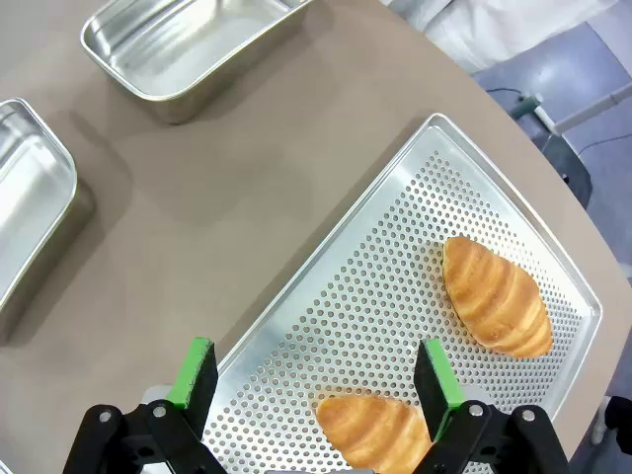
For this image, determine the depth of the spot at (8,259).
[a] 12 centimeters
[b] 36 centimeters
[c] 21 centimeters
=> c
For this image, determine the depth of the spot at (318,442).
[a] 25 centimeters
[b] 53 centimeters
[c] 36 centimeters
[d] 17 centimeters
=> a
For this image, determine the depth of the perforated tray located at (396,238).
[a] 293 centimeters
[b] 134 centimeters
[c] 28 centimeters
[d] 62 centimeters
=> c
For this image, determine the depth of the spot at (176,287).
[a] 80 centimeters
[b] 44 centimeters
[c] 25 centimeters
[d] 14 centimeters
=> c
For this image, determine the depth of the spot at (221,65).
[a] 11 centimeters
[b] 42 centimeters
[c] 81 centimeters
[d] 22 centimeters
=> d
